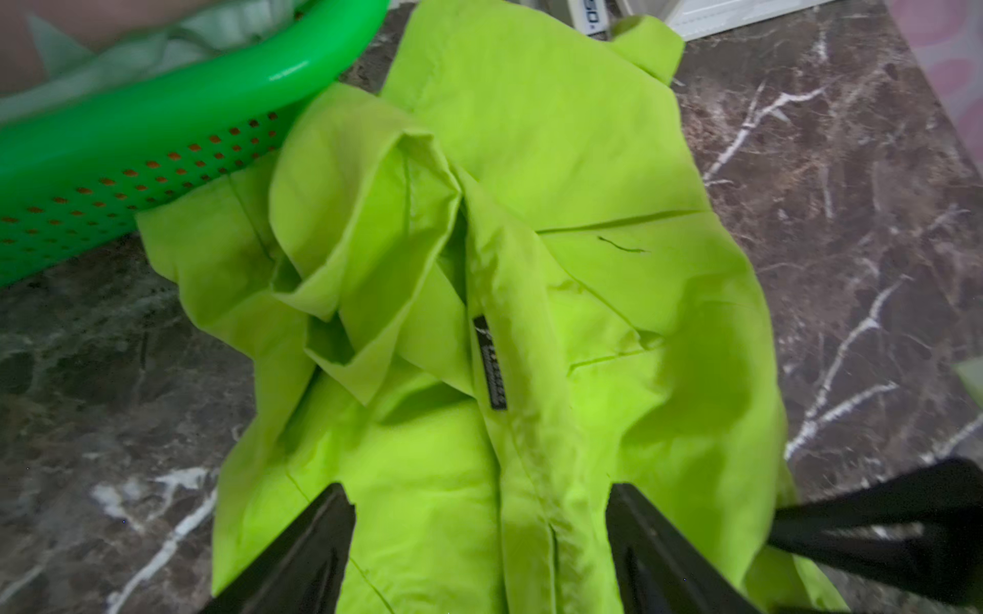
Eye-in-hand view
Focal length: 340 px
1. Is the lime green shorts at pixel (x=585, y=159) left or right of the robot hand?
right
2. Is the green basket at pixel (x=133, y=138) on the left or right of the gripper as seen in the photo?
left
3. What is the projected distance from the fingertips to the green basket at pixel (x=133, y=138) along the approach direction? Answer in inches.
about 1.5 inches
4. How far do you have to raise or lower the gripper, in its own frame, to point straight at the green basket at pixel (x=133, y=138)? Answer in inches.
up 3.3 inches
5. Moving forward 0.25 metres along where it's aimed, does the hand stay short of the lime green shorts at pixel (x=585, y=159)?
no
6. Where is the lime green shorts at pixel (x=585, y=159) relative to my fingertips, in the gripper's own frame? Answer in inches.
right 2.0 inches, up 2.8 inches, forward 4.9 inches
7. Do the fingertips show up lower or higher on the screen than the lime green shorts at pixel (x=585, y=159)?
lower
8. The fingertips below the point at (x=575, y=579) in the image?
no
